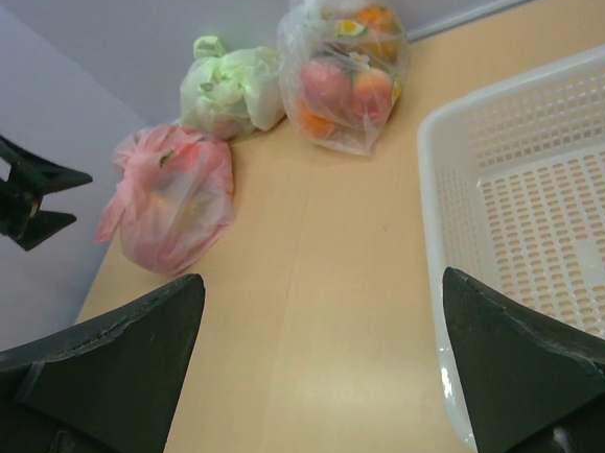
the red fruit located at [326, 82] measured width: 0.07 metres
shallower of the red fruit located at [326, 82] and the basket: the basket
